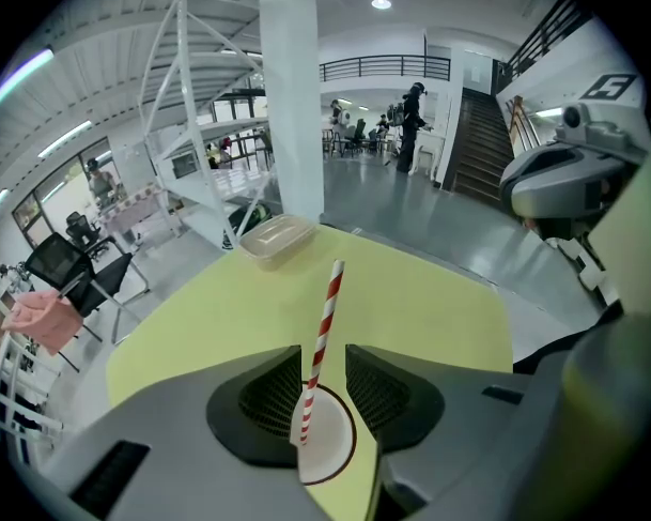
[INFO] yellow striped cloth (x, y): Not in frame.
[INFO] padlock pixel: Can't see any padlock.
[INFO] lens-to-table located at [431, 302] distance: 10.2 inches.
